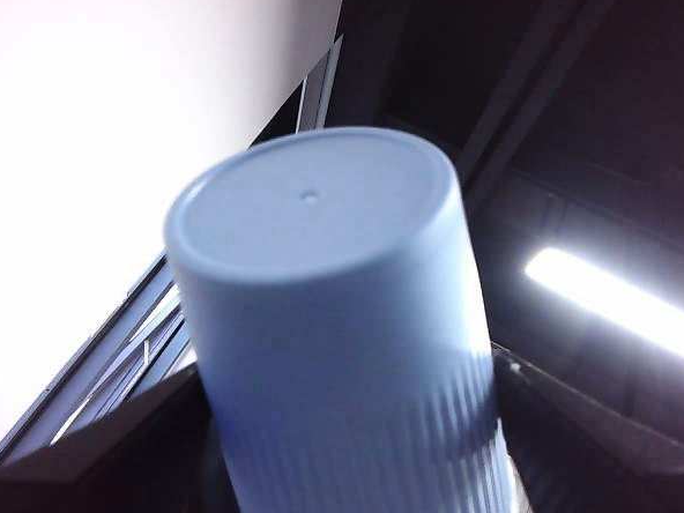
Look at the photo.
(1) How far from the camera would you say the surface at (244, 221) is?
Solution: 3.9 inches
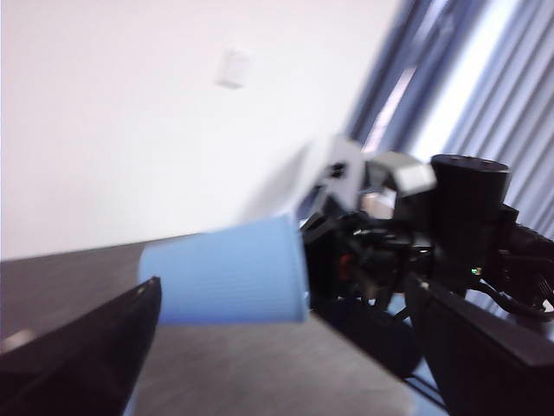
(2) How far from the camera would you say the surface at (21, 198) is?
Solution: 30.4 inches
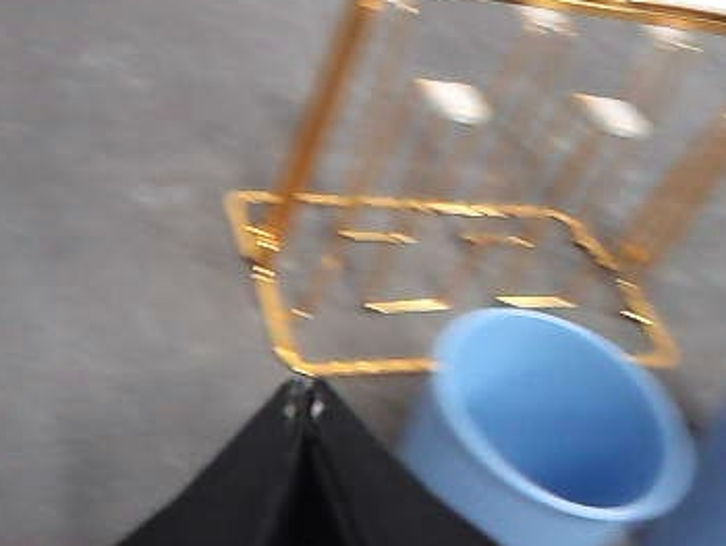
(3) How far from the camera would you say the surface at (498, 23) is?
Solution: 31.6 inches
